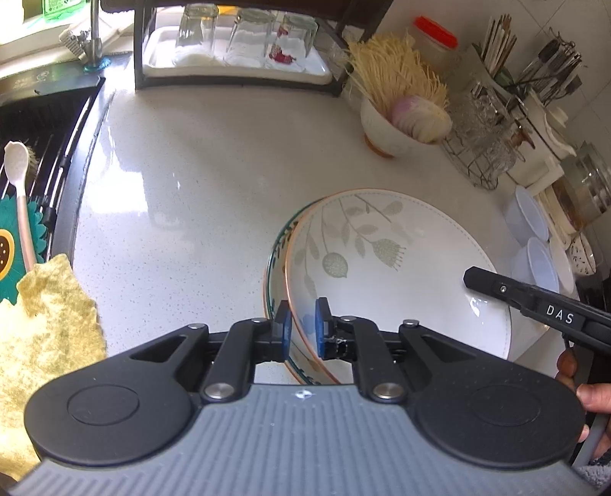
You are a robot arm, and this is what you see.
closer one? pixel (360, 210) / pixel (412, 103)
pixel (360, 210)
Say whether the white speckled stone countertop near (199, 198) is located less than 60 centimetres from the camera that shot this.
Yes.
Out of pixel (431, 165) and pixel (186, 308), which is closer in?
pixel (186, 308)
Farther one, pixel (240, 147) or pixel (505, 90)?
pixel (505, 90)
